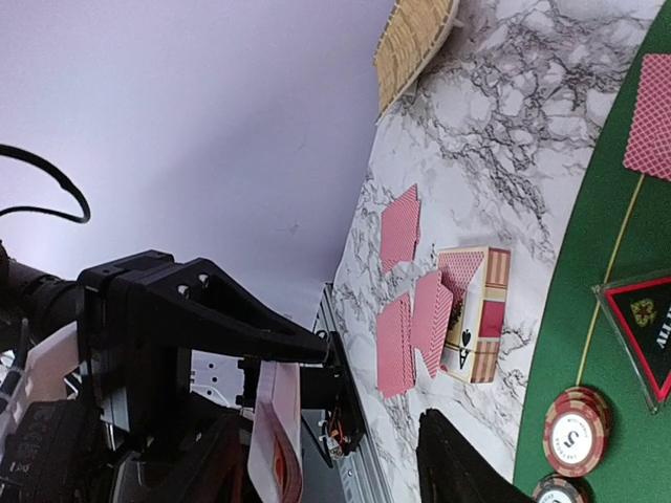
Operator: Given 100 mm, is the point at (583, 390) nearer the camera than that?
Robot: no
Operator: Distance of the point at (147, 228) relative to the point at (524, 39)?
Robot: 590 mm
Operator: How far away does the point at (581, 225) sit from the point where this was shot?
Robot: 162 mm
Operator: How far does the point at (289, 90) sit from the point at (502, 162)?
Robot: 365 mm
